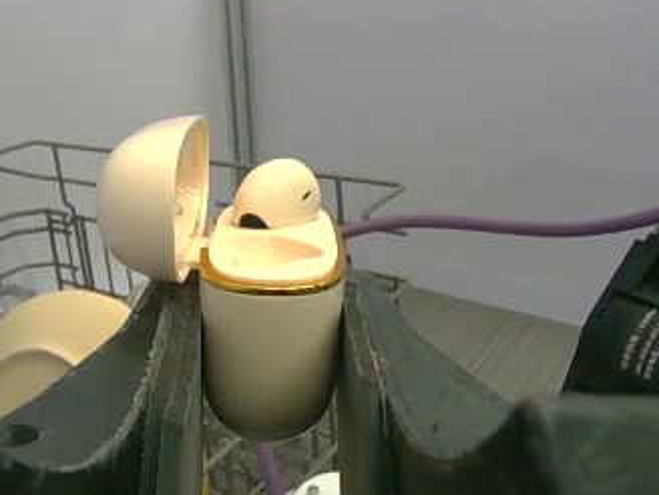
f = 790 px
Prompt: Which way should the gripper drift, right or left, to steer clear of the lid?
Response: right

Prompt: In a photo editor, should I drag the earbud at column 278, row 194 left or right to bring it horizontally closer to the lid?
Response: left

